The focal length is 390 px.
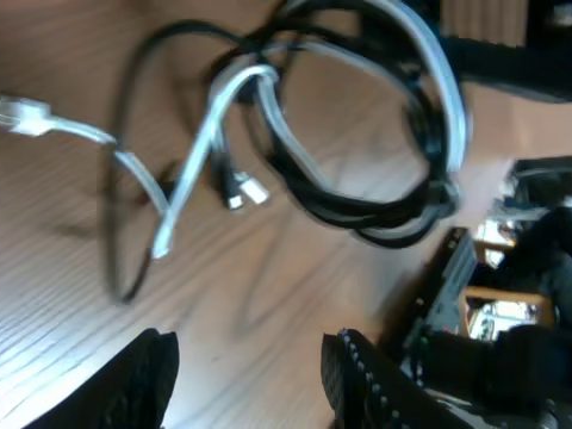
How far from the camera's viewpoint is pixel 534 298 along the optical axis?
5.387 feet

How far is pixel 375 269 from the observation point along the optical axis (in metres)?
0.41

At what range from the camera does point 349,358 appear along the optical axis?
0.08 meters

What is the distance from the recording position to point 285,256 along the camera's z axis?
312mm

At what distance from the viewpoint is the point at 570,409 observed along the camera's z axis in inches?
12.48

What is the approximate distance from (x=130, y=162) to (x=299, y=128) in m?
0.15

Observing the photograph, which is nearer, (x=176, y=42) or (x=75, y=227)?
(x=75, y=227)

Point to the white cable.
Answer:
(210, 123)

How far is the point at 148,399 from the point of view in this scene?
0.263 feet

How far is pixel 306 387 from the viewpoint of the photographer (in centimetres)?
33.3

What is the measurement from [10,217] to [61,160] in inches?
1.46

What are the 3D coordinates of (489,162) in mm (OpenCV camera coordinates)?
(333, -86, 668)

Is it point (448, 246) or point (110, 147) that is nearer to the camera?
point (110, 147)

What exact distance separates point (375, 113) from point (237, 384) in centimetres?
29.1

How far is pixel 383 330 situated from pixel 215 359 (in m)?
0.23

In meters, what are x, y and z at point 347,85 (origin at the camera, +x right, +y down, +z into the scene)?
(0.057, -0.122, 0.371)

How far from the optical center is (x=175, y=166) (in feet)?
0.78

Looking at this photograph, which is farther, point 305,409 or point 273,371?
point 305,409
